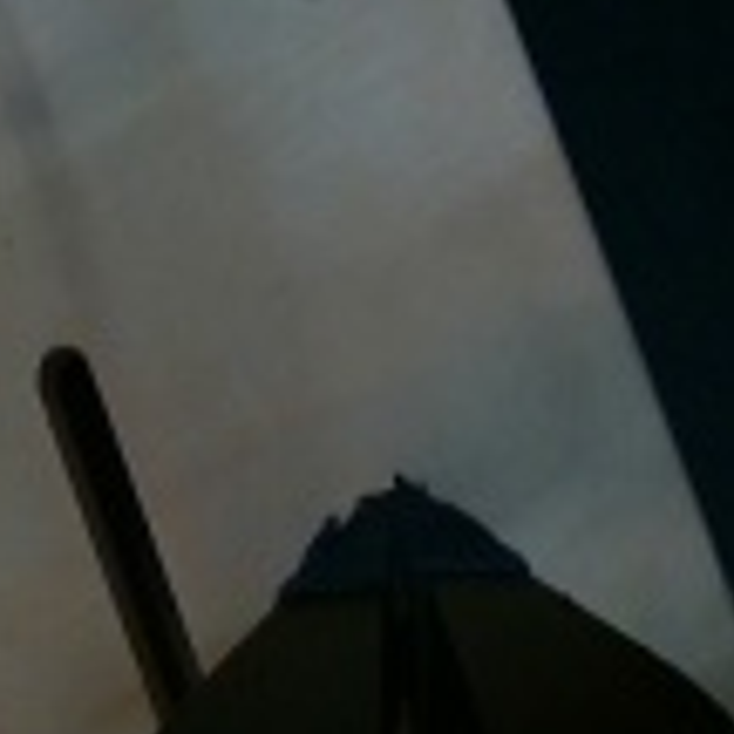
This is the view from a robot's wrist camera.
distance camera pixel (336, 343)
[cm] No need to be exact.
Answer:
The depth is 15 cm.
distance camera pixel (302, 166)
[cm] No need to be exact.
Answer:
The depth is 15 cm.
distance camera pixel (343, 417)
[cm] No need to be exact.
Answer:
The depth is 15 cm.
